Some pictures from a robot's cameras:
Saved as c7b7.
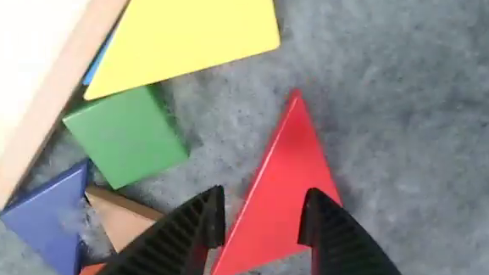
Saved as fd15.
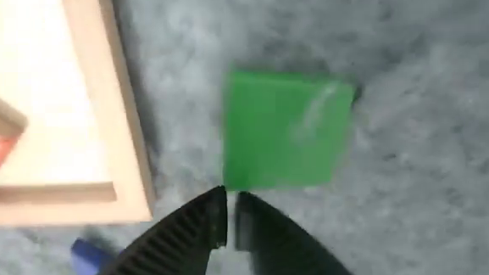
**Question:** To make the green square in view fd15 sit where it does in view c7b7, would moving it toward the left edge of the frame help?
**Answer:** Yes

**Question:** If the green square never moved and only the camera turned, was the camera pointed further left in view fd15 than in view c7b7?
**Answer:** Yes

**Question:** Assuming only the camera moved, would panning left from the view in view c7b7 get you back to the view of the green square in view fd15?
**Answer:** Yes

